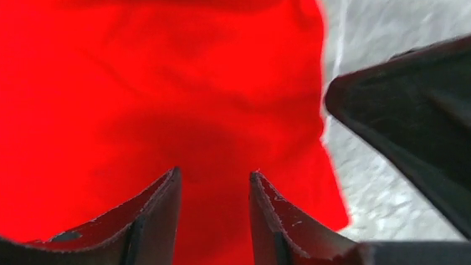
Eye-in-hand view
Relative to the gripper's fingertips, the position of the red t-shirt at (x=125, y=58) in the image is higher.
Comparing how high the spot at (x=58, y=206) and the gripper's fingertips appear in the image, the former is lower.
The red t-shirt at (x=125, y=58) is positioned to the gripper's left.
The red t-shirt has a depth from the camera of 16.5 centimeters.
